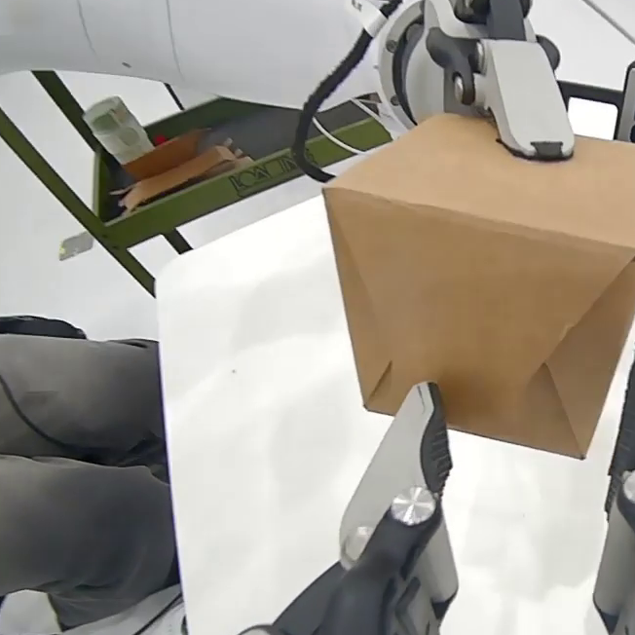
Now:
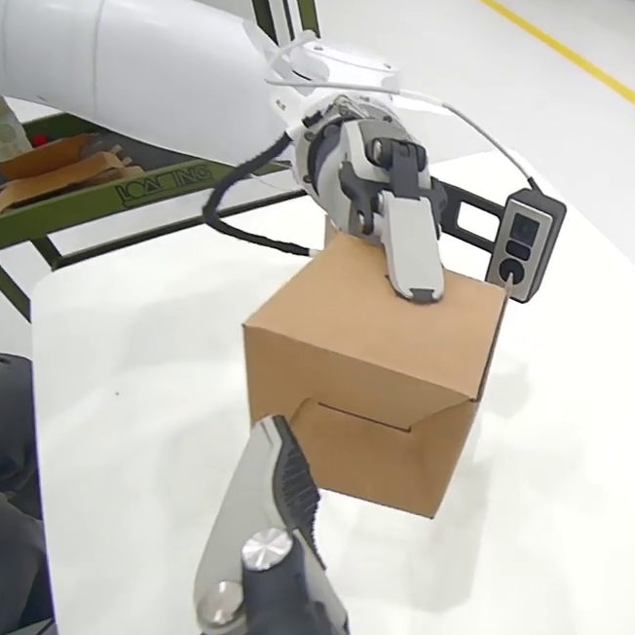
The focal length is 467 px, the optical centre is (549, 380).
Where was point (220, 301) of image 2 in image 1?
[325, 274]
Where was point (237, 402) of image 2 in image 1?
[345, 369]
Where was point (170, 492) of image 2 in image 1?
[285, 464]
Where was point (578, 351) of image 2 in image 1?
out of view
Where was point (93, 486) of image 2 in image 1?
[216, 458]
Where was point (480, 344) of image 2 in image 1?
moved
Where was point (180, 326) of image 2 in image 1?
[289, 302]
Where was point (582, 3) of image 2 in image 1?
out of view
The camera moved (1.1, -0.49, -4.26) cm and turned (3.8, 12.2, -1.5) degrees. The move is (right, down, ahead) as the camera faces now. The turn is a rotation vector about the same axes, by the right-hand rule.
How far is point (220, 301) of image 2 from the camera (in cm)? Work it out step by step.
Match in image 1: (325, 274)
Lens distortion: too large to triangulate
Estimated depth ≈ 45.3 cm
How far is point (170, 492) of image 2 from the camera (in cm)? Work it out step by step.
Match in image 1: (285, 464)
Lens distortion: too large to triangulate
Estimated depth ≈ 34.9 cm
